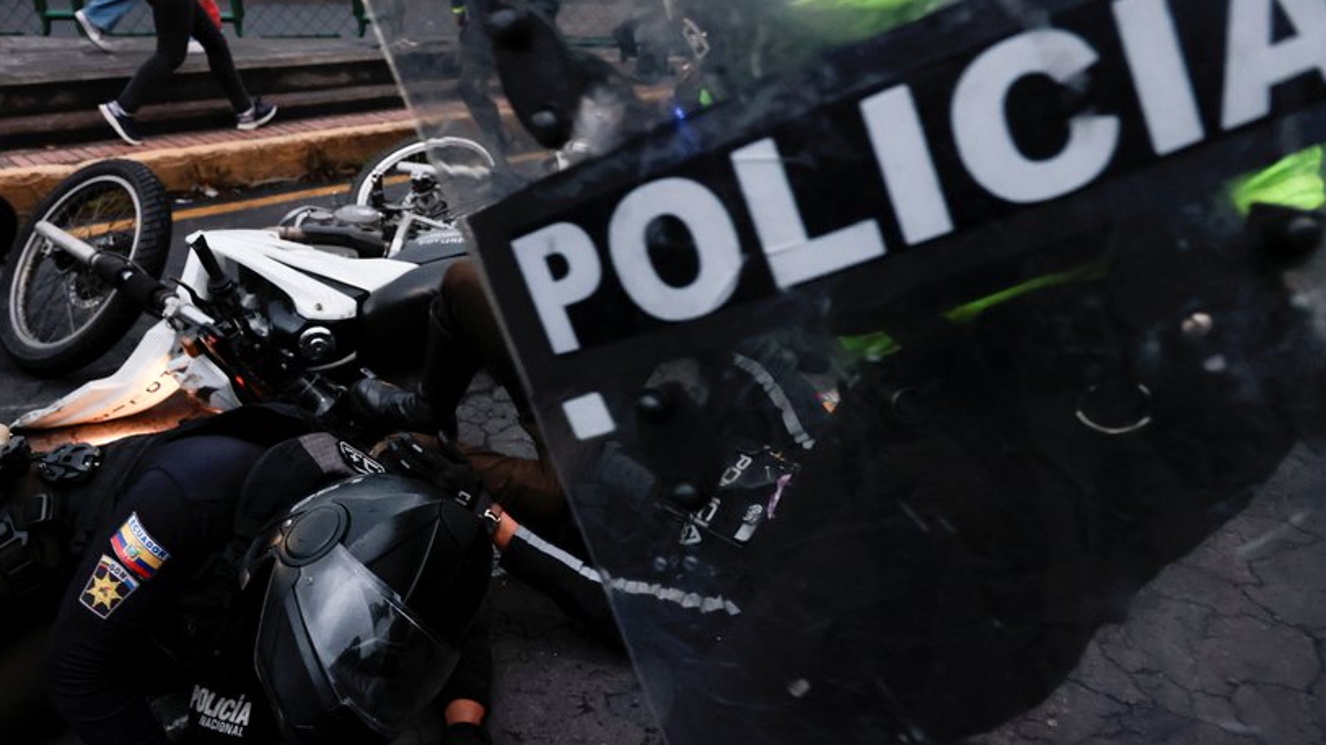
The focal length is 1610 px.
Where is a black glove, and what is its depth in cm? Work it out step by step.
Pixel: (437, 468)
Edges: (388, 442), (489, 498)
Apparent span = √((489 - 388)² + (498 - 442)²) = 115 px
Physical span ≈ 15.6 cm
Distance = focal length · physical span / apparent span = 1610 · 15.6 / 115 = 218.4 cm
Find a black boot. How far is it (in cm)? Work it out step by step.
Pixel: (432, 388)
Edges: (375, 423), (473, 349)
Apparent span = √((473 - 375)² + (423 - 349)²) = 123 px
Physical span ≈ 18.1 cm
Distance = focal length · physical span / apparent span = 1610 · 18.1 / 123 = 236.9 cm
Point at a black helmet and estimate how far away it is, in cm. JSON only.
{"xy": [364, 608], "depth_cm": 172.8}
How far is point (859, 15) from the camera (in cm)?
112.4
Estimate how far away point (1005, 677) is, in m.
1.248
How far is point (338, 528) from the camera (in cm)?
176.7
